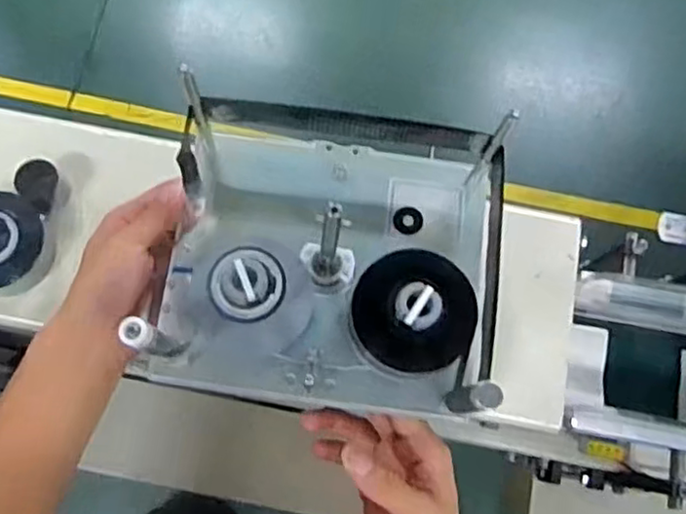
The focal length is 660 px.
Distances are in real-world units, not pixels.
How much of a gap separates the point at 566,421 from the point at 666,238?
0.260m

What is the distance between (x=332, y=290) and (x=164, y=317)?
0.365 feet

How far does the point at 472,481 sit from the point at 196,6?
1615mm

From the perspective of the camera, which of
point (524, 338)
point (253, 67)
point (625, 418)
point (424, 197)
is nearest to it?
point (424, 197)

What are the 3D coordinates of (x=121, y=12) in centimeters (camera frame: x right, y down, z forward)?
(-69.9, -77.3, 206.0)

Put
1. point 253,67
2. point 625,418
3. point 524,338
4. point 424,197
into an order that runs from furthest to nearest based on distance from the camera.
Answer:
point 253,67 → point 625,418 → point 524,338 → point 424,197

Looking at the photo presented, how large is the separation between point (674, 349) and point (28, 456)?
2.063ft

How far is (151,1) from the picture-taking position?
80.60 inches

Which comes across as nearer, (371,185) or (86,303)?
(86,303)

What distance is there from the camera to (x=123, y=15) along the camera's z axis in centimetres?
206.5

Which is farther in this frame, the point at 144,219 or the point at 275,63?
the point at 275,63

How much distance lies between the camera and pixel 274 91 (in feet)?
7.067

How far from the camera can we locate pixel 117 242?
433mm

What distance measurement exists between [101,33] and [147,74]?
0.190 meters

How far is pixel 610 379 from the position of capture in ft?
2.252

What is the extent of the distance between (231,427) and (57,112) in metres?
1.352

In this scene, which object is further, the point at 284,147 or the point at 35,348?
the point at 284,147

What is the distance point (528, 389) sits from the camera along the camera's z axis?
0.508 metres

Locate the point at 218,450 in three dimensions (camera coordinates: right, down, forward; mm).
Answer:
(-143, 222, 754)

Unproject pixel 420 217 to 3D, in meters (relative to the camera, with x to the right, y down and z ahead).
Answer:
(0.054, -0.027, 0.461)

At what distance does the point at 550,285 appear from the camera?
524mm

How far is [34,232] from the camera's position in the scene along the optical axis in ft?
1.638

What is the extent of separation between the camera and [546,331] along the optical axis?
513mm
